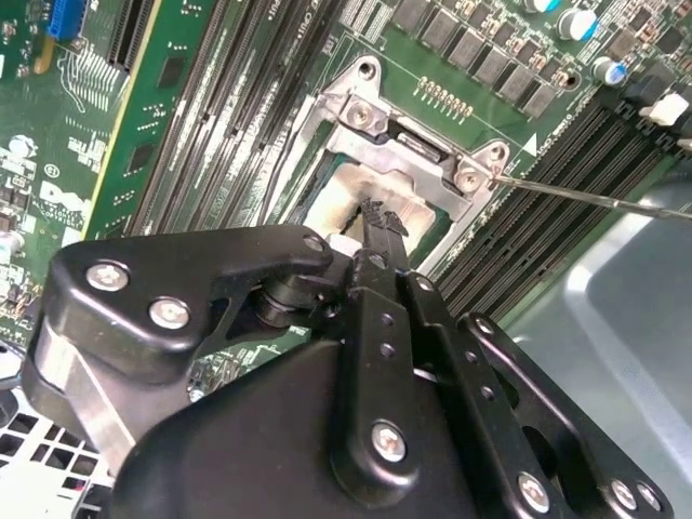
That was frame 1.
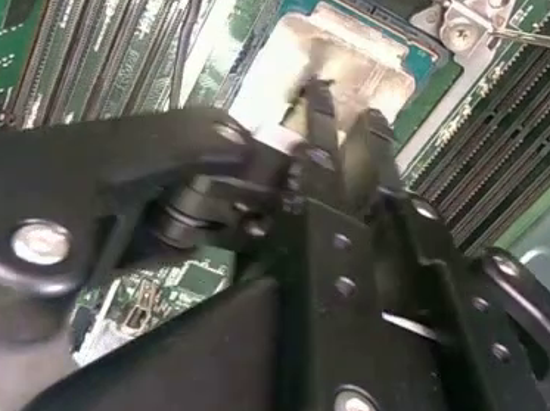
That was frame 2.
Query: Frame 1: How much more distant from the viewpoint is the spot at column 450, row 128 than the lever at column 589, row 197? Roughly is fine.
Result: 35 mm
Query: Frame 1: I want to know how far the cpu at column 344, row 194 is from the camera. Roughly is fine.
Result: 156 mm
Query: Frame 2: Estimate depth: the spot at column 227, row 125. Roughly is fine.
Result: 114 mm
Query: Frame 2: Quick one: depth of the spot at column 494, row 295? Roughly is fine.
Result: 100 mm
